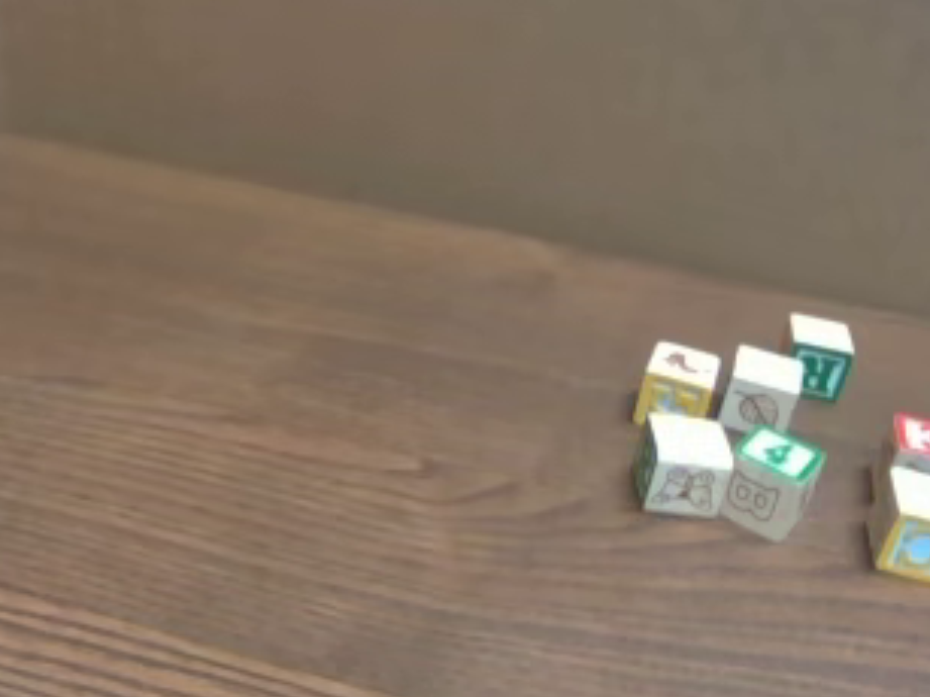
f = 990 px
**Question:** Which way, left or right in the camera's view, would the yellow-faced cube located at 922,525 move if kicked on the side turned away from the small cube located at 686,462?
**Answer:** left

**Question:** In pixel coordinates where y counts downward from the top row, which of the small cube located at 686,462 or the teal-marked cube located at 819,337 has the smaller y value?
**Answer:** the teal-marked cube

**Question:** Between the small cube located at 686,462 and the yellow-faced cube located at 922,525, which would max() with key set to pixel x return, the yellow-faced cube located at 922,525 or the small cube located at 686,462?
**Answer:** the yellow-faced cube

